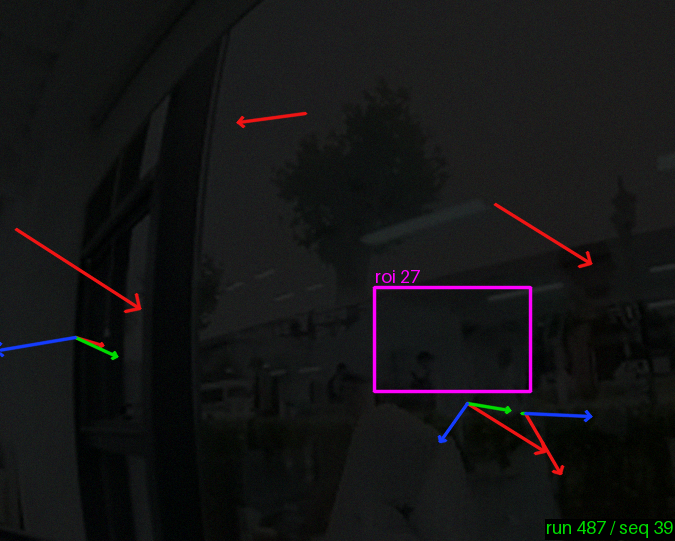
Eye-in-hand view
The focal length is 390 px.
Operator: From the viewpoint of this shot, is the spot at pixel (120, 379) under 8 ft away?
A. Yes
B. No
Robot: A.
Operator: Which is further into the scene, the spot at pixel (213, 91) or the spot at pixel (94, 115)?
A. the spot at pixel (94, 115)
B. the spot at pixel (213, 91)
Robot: A.
